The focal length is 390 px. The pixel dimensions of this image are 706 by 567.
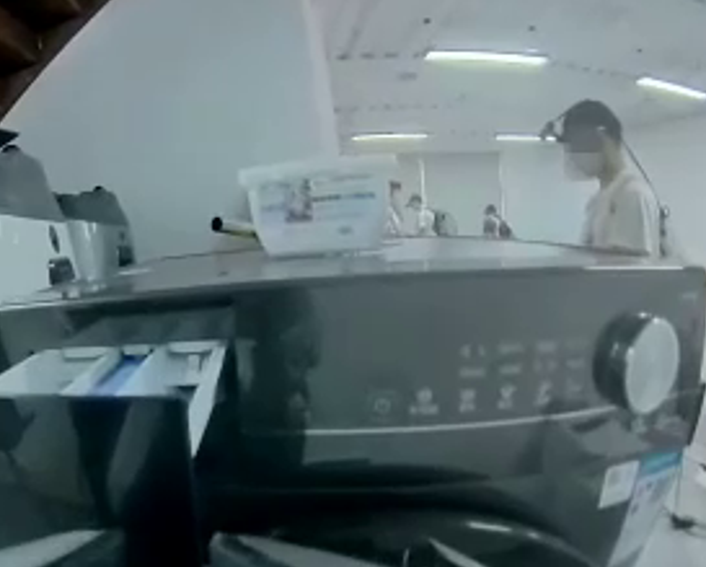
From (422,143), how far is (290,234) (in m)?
5.039

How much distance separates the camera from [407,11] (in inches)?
121.61

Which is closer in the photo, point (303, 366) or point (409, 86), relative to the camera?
point (303, 366)

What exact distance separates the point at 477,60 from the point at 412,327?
420.1cm

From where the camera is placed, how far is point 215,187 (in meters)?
1.530

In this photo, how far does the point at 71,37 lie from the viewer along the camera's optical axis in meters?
1.201

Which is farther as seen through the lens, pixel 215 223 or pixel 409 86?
pixel 409 86

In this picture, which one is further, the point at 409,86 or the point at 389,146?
the point at 389,146

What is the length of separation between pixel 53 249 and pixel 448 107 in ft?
16.078

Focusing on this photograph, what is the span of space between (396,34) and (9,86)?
10.511 feet

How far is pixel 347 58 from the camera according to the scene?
379.7 cm

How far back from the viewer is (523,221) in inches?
221.86

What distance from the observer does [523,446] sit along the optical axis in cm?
26.2

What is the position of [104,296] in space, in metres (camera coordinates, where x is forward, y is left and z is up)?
(0.222, 0.160, -0.004)

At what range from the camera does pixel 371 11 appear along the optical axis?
3.010 m

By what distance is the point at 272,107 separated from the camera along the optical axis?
1.584 metres

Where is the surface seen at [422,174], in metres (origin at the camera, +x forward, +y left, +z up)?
(5.129, -0.882, 1.314)

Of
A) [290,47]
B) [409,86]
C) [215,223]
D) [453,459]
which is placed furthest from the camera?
[409,86]

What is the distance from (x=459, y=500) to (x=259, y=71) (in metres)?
1.692

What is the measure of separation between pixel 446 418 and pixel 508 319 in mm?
69

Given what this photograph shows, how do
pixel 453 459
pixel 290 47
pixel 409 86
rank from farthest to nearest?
pixel 409 86, pixel 290 47, pixel 453 459

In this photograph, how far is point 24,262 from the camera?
0.425 m

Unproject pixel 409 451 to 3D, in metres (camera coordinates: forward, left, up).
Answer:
(0.247, -0.041, -0.103)
